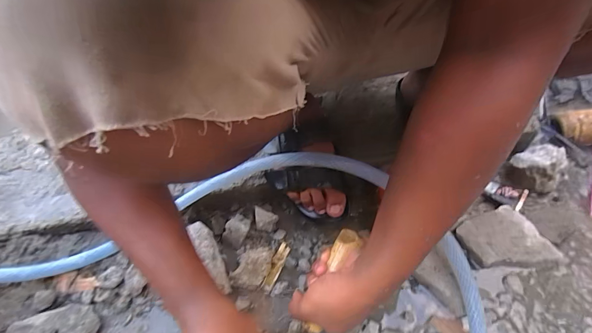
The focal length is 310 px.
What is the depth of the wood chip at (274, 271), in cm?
46.3
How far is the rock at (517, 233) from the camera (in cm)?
44.2
